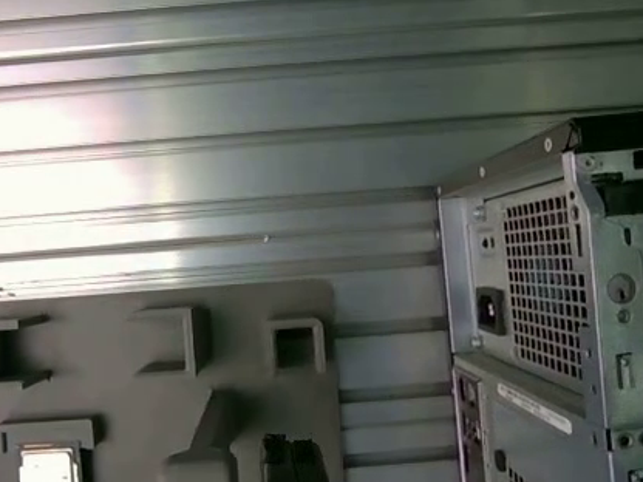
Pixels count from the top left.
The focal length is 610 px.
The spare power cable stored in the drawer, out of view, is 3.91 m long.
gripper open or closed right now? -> The gripper looks closed, with its dark tips together at the bottom edge.
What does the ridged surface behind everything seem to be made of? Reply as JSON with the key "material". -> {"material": "metal"}
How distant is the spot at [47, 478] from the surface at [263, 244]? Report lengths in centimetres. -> 18.6
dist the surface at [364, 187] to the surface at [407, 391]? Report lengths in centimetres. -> 12.6
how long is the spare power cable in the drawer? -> The spare power cable is 3.91 m long.
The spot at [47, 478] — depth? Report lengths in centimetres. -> 33.3
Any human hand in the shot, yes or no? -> No, there's no human hand in view.
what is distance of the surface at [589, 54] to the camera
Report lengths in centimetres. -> 38.7
